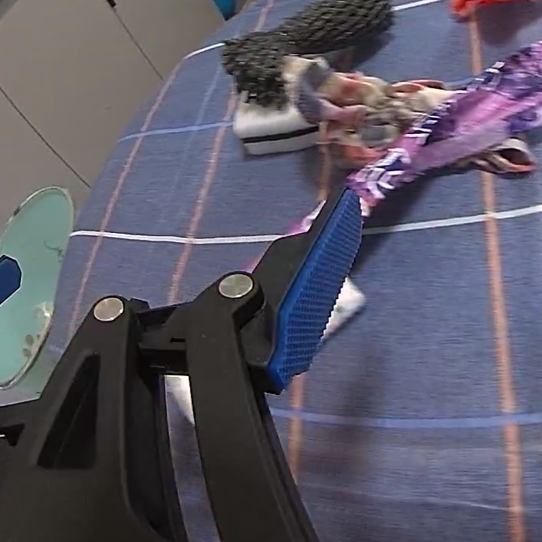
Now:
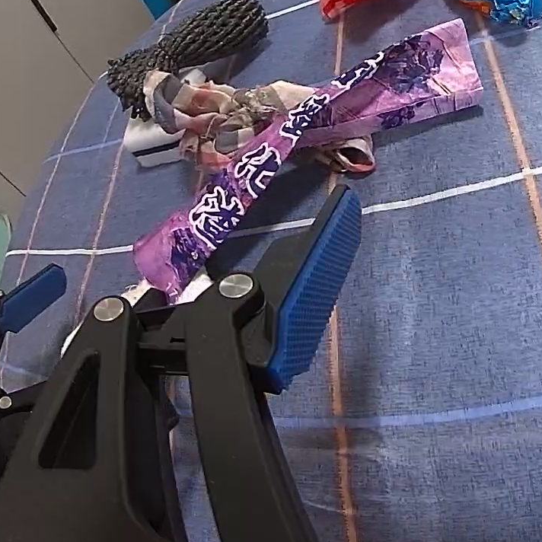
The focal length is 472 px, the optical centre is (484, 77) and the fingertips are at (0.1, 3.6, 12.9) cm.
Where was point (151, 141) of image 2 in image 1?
[270, 128]
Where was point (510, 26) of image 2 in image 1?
out of view
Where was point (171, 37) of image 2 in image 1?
[296, 22]
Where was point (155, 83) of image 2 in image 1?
[298, 69]
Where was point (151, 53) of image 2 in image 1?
[274, 37]
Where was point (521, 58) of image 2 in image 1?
out of view
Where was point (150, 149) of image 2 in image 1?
[264, 136]
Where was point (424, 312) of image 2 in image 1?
out of view
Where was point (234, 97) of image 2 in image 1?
[382, 90]
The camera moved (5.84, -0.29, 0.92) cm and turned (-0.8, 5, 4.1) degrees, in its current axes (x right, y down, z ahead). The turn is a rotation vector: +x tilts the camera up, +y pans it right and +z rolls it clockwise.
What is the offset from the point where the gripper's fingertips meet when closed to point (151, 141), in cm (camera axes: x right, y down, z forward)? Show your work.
Same point in image 1: (270, 128)
Lens distortion: too large to triangulate
Depth: about 23.4 cm
Right of the camera: about -20.3 cm
Down from the camera: about 3.9 cm
From the fingertips = (right, down, depth) - fingertips = (-20.3, 3.9, 23.4) - (0.1, 3.6, 12.9) = (-20.4, 0.3, 10.5) cm
Between the fingers? no
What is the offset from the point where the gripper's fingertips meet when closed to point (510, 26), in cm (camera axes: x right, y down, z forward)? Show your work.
Same point in image 1: out of view, so can't triangulate
Depth: about 26.5 cm
Right of the camera = (x - centre x) * depth / focal length = (510 - 484) * 26.5 / 472 = 1.5 cm
Down from the camera = (y - centre y) * depth / focal length = (26 - 77) * 26.5 / 472 = -2.9 cm
From the fingertips = (right, down, depth) - fingertips = (1.5, -2.9, 26.5) - (0.1, 3.6, 12.9) = (1.4, -6.5, 13.6) cm
Between the fingers? no
